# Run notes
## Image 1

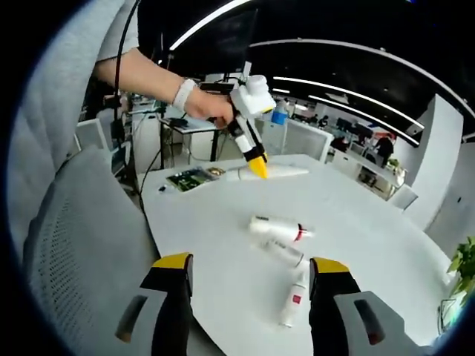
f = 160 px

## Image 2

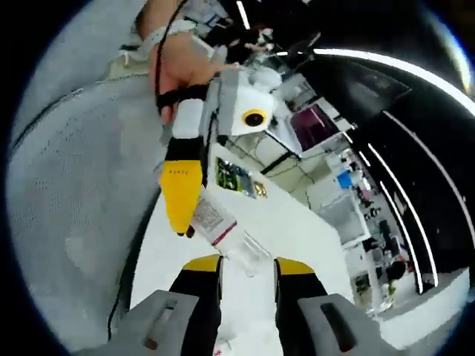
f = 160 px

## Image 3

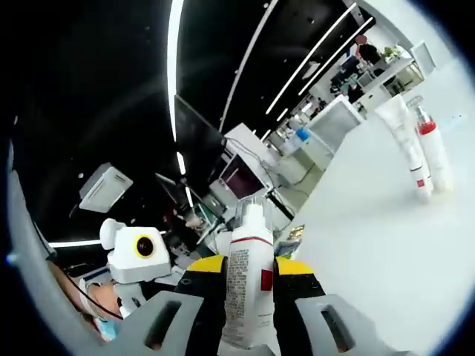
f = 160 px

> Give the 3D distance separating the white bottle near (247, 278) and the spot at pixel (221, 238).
Approximately 176.3 centimeters.
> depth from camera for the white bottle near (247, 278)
Approximately 8.8 centimeters.
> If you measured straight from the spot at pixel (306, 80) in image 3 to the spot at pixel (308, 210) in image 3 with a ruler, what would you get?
Approximately 607.4 centimeters.
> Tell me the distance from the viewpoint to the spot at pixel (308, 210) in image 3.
Approximately 55.1 centimeters.
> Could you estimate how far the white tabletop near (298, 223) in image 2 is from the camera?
Approximately 64.1 centimeters.
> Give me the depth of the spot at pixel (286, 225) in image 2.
Approximately 56.9 centimeters.
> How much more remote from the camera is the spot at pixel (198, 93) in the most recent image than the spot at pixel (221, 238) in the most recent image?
Approximately 76.1 centimeters.
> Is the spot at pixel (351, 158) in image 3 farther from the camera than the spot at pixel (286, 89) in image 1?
No.
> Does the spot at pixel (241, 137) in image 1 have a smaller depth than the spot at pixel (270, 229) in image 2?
Yes.
